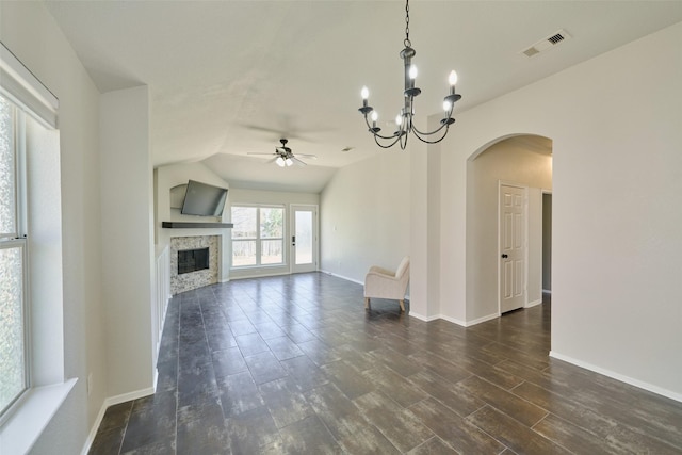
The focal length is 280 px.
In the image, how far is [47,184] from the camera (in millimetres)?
1427

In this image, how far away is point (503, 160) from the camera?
4.18 metres

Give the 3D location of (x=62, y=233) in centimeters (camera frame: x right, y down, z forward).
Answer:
(-147, 3, 148)

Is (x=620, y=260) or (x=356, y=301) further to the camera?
(x=356, y=301)

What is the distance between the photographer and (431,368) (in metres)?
2.72

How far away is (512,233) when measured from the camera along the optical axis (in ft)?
14.5

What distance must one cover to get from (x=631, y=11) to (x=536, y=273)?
154 inches

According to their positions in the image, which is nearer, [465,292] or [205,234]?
[465,292]

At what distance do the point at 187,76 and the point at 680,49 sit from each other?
153 inches

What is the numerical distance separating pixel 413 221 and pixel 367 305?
5.29 ft

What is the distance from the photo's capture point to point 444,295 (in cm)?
408

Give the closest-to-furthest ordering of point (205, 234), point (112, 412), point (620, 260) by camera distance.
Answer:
1. point (112, 412)
2. point (620, 260)
3. point (205, 234)

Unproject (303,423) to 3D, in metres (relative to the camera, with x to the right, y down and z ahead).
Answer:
(-0.27, 1.38, 1.97)

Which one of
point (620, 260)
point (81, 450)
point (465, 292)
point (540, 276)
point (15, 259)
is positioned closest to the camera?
point (15, 259)

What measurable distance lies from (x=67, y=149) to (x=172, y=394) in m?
1.97

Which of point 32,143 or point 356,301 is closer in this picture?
point 32,143

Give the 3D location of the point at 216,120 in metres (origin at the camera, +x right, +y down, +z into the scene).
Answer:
(-1.57, -1.35, 3.55)

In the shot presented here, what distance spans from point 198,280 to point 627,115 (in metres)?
7.11

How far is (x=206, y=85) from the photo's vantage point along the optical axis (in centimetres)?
254

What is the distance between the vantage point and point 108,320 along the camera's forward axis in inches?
84.7

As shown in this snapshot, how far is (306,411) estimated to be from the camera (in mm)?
2096

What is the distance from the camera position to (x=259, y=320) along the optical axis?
162 inches

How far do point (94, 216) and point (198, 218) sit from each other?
467 cm
